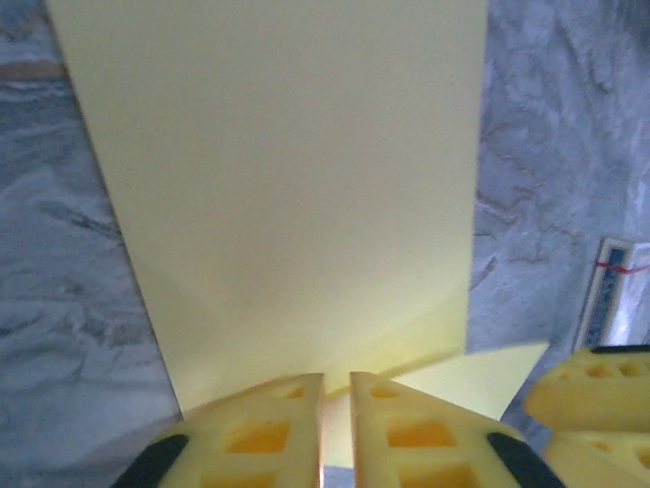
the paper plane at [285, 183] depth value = 3.3in
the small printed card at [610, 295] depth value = 10.0in
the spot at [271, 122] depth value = 3.1in
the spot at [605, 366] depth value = 6.5in
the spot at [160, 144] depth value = 2.6in
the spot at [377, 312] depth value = 4.5in
